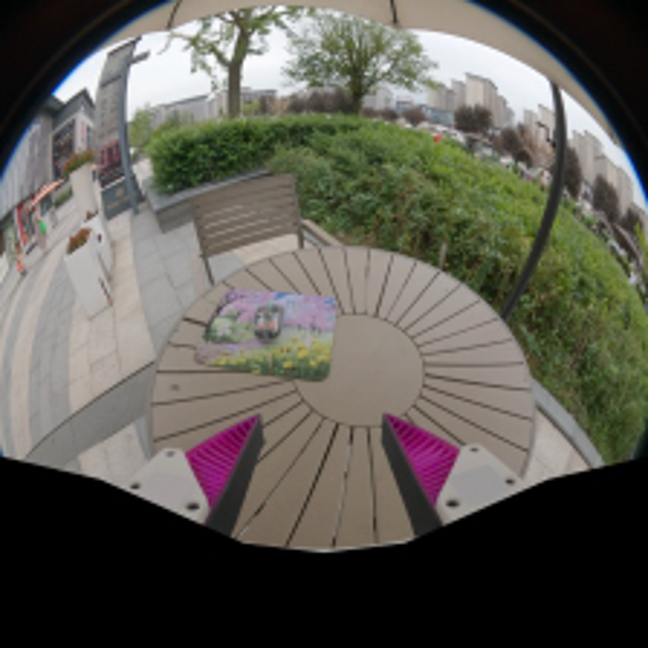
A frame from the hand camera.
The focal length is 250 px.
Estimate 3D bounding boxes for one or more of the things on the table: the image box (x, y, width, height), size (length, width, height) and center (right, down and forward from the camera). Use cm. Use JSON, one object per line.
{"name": "colorful floral placemat", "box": [194, 289, 142, 93], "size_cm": [26.9, 21.3, 3.4], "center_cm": [-11.4, 0.1, 50.5]}

